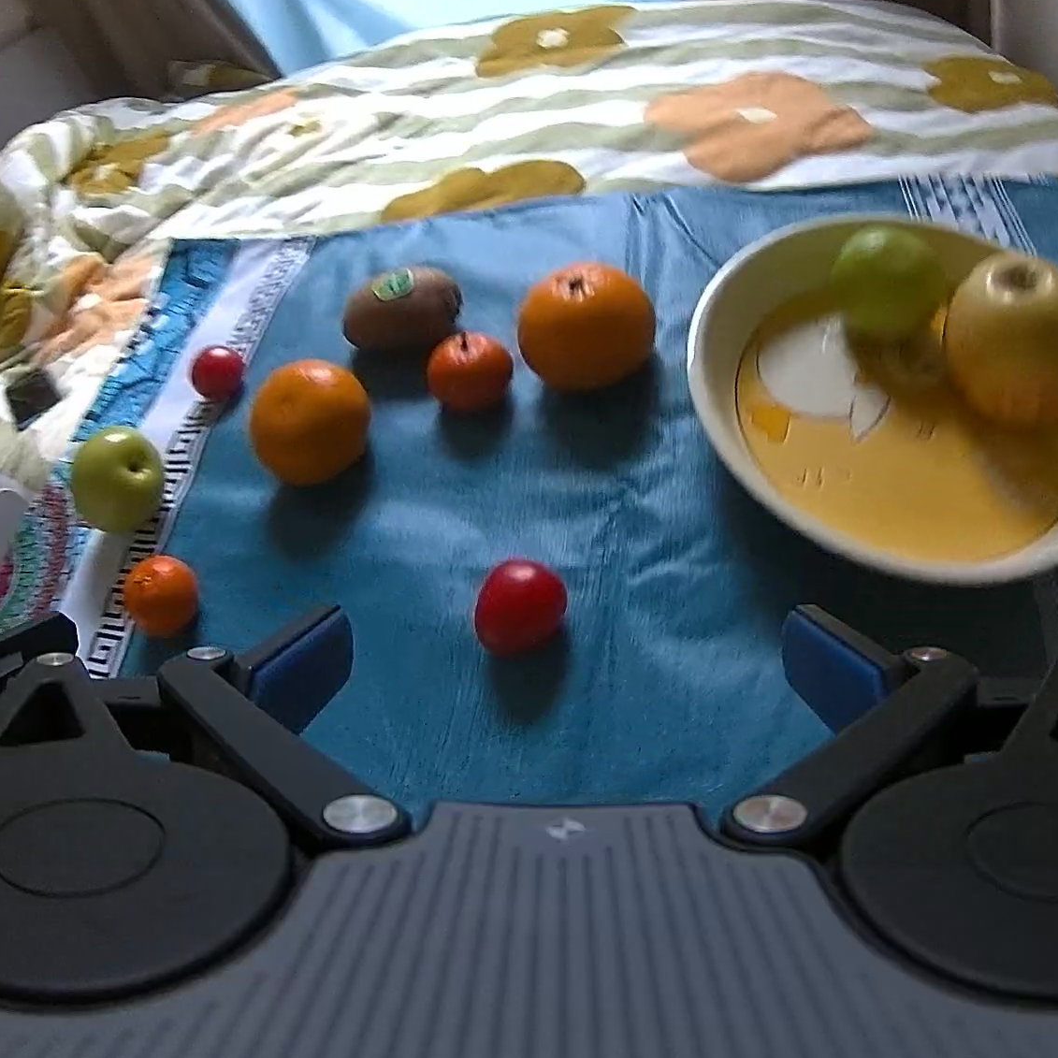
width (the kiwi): 0.04 m
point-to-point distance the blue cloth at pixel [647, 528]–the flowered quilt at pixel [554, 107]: 0.84 m
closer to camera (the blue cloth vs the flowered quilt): The blue cloth
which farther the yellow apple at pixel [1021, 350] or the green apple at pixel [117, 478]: The green apple
